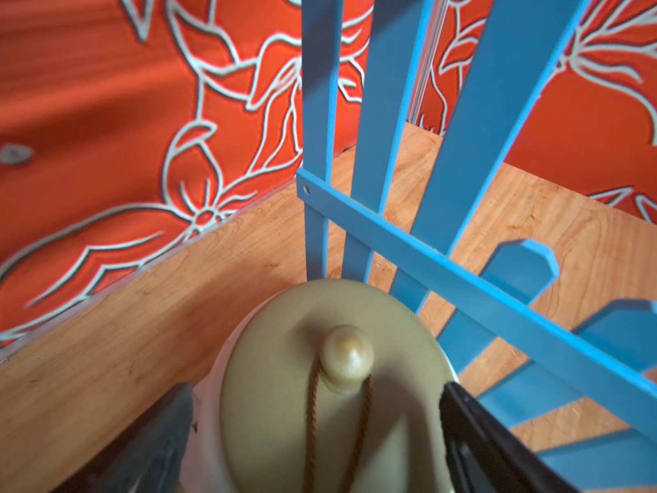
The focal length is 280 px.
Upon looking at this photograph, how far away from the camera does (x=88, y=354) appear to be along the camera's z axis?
0.23 m

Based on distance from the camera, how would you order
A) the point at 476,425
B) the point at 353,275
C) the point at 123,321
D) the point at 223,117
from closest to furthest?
the point at 476,425 → the point at 353,275 → the point at 123,321 → the point at 223,117

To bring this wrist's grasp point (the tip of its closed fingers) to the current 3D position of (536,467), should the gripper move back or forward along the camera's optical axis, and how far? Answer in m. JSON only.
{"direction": "back", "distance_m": 0.037}

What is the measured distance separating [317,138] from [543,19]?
93 millimetres

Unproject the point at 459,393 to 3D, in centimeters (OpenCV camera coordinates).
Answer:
(3.9, 4.1, 8.6)

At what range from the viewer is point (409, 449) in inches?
3.74

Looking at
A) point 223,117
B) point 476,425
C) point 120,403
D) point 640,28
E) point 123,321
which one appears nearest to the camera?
point 476,425

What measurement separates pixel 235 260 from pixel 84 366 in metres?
0.15

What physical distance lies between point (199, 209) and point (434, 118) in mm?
494

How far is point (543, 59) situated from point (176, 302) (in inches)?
11.79

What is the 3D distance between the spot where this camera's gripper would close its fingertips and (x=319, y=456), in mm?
17

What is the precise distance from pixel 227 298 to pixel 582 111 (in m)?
0.57

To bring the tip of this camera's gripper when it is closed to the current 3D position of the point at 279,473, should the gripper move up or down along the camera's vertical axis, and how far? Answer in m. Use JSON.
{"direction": "down", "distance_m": 0.020}

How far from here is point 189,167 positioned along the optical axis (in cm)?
29.3

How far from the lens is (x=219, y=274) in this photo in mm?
291

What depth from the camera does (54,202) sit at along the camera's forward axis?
0.702ft

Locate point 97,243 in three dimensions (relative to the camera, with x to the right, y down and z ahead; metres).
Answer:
(-0.224, -0.003, 0.255)

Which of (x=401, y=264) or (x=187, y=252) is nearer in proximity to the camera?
(x=401, y=264)

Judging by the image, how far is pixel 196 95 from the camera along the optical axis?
0.26 meters

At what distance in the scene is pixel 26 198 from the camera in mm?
199

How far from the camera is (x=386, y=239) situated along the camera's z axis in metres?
0.15

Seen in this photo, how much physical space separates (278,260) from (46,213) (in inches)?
7.99

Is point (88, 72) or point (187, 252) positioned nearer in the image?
point (88, 72)

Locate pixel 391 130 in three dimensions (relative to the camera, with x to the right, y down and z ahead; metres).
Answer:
(0.027, -0.048, 0.121)

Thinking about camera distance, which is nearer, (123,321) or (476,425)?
(476,425)

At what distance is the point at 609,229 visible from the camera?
1.237 ft

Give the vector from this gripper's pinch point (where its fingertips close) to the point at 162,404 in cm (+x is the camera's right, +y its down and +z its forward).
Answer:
(-4.4, -0.4, -1.6)
